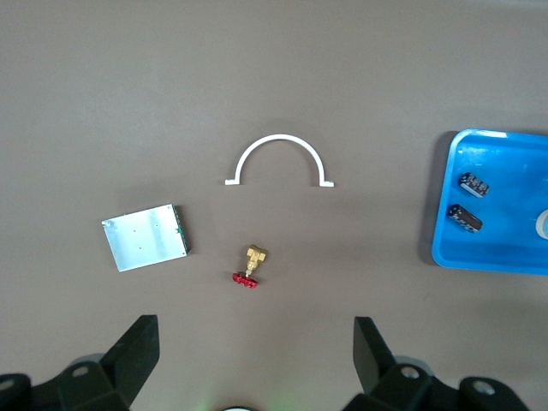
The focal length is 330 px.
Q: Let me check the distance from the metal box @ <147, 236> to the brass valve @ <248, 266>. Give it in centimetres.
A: about 19.1cm
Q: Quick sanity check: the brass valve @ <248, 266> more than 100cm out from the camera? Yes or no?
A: no
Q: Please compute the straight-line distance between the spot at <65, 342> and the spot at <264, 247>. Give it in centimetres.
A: about 44.4cm
